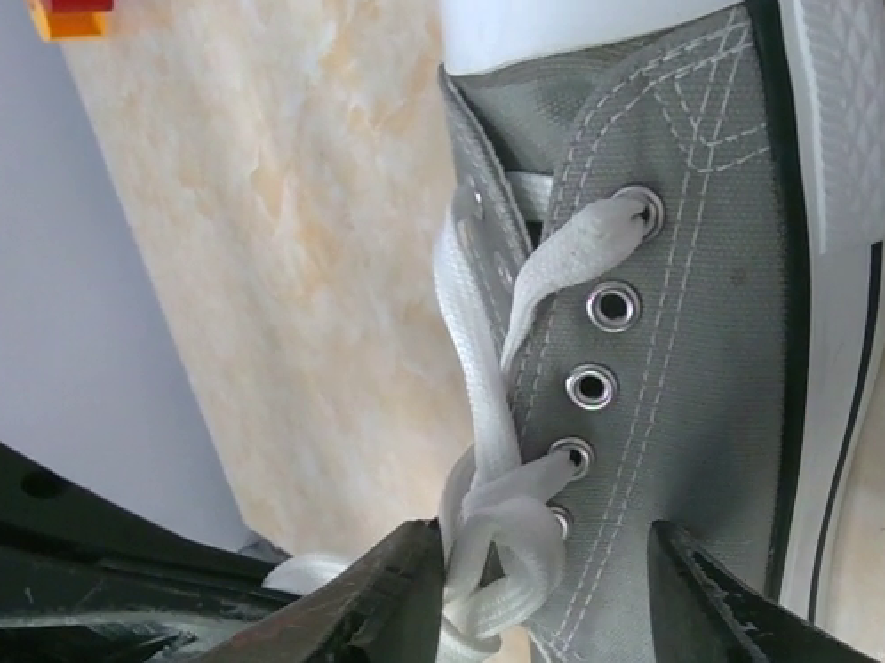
The straight-line distance between the gripper tips and the sneaker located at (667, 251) is 2 inches.
